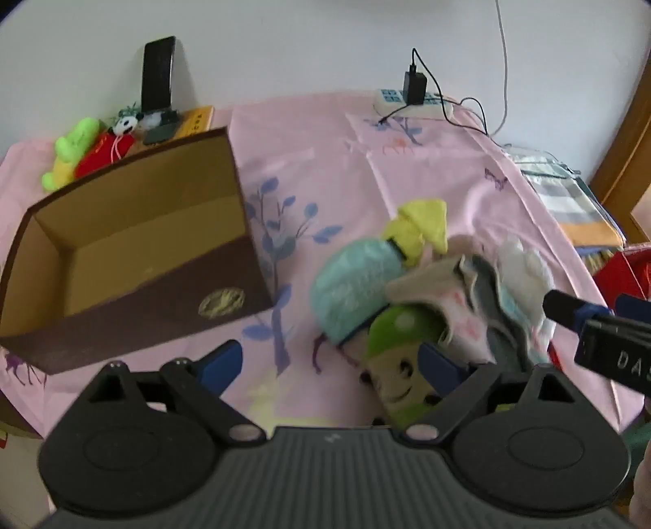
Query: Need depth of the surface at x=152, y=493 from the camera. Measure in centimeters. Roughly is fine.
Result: 4cm
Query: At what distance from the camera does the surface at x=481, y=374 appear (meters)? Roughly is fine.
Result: 0.08m
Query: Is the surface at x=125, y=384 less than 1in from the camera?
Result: No
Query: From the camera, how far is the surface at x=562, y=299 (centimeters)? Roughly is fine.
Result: 16cm
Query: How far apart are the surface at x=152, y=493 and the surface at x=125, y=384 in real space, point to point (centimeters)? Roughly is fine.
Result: 5cm
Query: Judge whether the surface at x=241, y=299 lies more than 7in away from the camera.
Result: Yes
